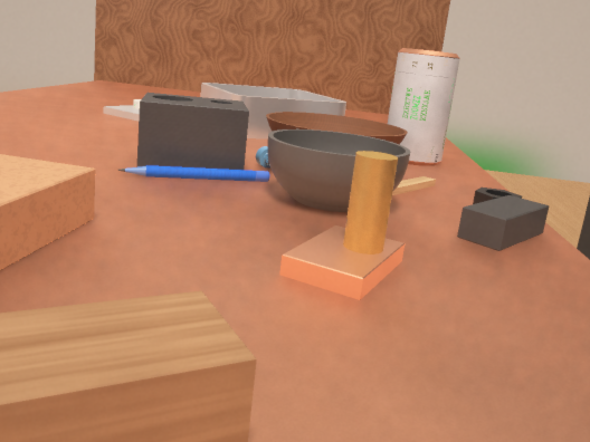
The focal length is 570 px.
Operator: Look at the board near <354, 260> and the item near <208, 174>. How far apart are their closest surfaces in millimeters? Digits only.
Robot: 139
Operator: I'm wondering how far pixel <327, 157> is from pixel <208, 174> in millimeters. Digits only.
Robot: 120
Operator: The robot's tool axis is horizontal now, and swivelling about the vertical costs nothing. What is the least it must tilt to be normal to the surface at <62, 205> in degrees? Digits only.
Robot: 0
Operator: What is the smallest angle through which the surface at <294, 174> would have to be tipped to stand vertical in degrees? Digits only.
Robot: 19
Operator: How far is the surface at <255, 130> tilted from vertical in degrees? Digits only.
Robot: 0
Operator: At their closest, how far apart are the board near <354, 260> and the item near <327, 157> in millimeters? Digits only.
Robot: 49
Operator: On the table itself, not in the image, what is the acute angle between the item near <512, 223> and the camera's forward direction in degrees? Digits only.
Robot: 42
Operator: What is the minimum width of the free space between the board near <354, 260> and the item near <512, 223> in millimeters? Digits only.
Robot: 74
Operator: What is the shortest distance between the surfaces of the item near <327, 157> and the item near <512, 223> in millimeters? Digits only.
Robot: 50
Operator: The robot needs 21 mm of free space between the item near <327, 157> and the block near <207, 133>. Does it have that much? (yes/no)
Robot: yes
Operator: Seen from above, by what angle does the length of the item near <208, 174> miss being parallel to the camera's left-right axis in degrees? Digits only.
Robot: 16
